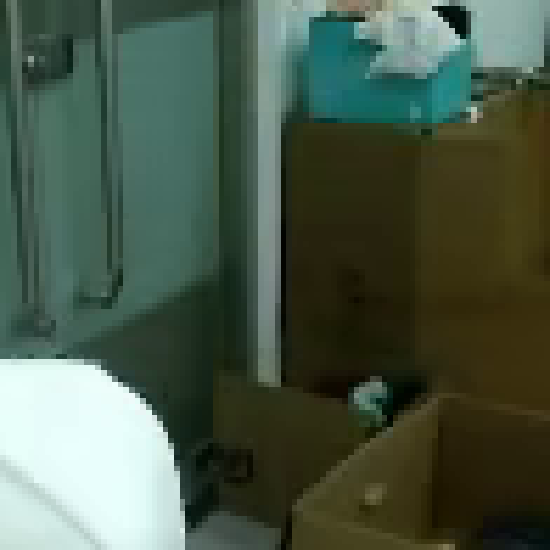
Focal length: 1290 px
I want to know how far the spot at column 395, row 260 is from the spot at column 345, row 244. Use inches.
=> Approx. 6 in
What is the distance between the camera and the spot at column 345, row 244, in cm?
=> Approx. 388 cm
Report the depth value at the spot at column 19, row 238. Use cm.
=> Approx. 274 cm
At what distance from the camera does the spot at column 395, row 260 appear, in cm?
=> Approx. 384 cm
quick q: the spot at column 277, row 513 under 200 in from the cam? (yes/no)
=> Yes
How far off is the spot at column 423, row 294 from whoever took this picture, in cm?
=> Approx. 388 cm
